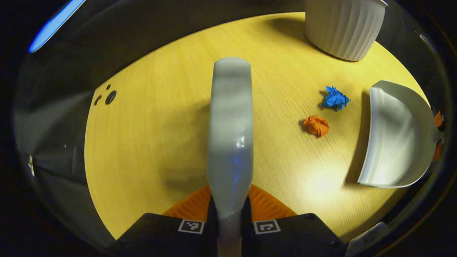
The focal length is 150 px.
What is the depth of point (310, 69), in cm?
20.5
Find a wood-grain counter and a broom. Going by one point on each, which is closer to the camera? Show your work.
Wood-grain counter: at (150, 143), depth: about 20.7 cm
Broom: at (230, 133), depth: about 9.8 cm
Compare the depths: 9.8 < 20.7
Closer to the camera: broom
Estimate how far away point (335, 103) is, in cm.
16.4
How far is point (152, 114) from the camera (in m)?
0.230
